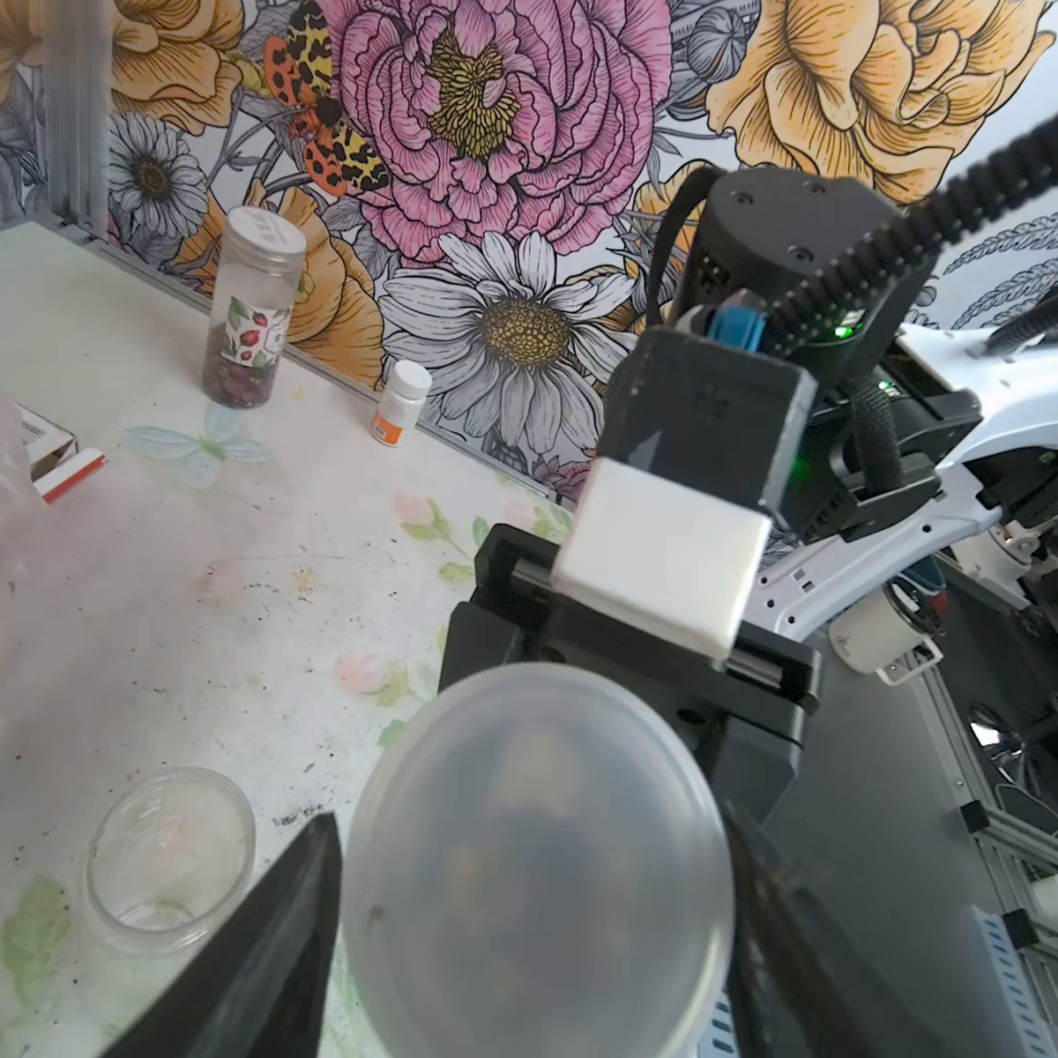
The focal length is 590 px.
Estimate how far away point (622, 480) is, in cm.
9.8
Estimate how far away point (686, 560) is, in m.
0.095
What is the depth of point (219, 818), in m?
0.221
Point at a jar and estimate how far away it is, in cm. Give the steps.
Pixel: (261, 258)
Opposite edges: (240, 407), (268, 211)
Apparent span = sqrt((268 - 240)**2 + (407 - 211)**2) = 198 px
Real span ~ 17.3 cm
Depth = focal length * real span / apparent span = 590 * 17.3 / 198 = 51.6 cm
